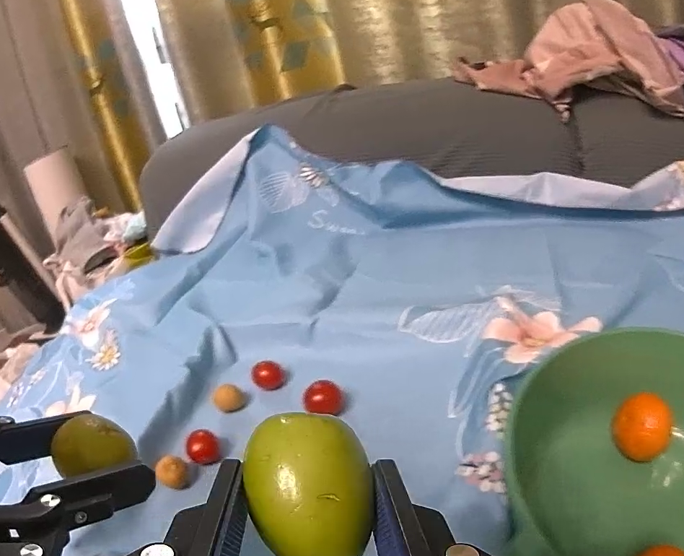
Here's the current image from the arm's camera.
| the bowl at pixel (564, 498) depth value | 22.9cm |
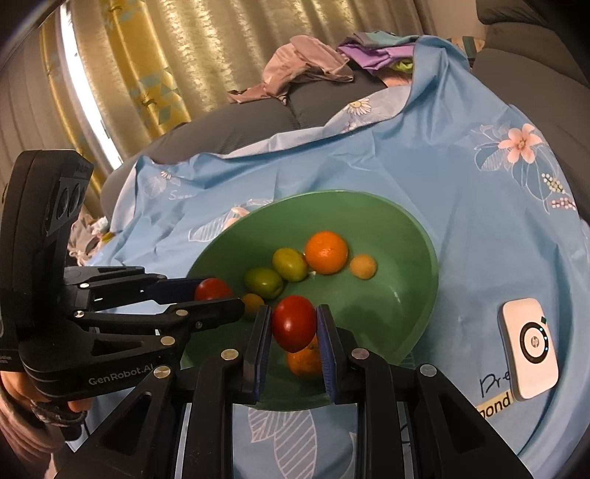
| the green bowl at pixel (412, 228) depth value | 15.6cm |
